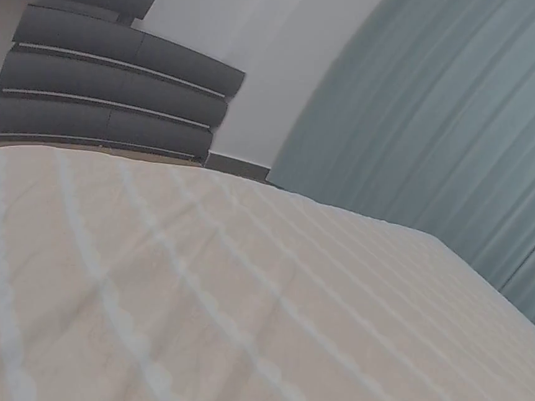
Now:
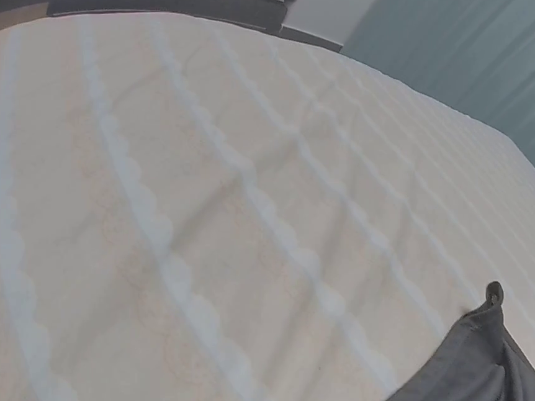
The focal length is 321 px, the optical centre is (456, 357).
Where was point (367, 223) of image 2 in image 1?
[171, 391]
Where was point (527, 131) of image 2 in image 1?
[455, 226]
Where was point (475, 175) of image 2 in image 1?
[379, 283]
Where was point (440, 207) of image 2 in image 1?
[312, 337]
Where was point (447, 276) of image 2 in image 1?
out of view
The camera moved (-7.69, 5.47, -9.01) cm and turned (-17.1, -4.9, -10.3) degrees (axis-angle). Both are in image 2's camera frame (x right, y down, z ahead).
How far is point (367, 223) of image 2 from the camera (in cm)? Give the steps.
Same point in image 1: (171, 391)
Lens distortion: too large to triangulate
Depth ≈ 24.8 cm
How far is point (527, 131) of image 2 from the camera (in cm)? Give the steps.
Same point in image 1: (455, 226)
Lens distortion: too large to triangulate
Depth ≈ 130.6 cm
